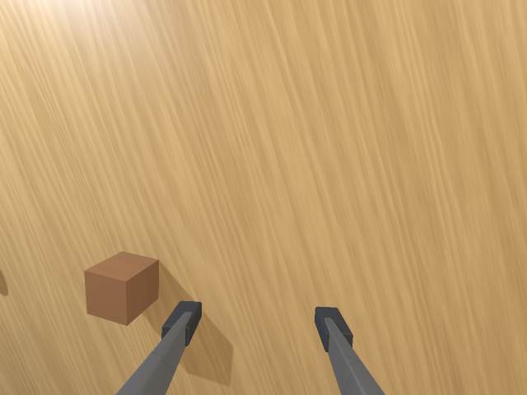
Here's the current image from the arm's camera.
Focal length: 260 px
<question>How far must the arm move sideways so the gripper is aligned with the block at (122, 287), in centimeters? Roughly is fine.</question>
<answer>left by 13 centimeters</answer>
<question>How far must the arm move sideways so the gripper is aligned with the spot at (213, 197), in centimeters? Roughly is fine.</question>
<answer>left by 5 centimeters</answer>
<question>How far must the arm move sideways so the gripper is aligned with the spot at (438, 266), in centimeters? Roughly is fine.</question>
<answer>right by 15 centimeters</answer>
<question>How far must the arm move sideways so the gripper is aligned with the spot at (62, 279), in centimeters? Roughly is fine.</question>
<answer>left by 26 centimeters</answer>
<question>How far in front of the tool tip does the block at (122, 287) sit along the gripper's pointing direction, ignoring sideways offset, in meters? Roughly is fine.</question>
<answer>approx. 0.13 meters</answer>
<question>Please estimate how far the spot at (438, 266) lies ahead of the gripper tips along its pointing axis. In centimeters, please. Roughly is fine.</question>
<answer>approx. 10 centimeters</answer>
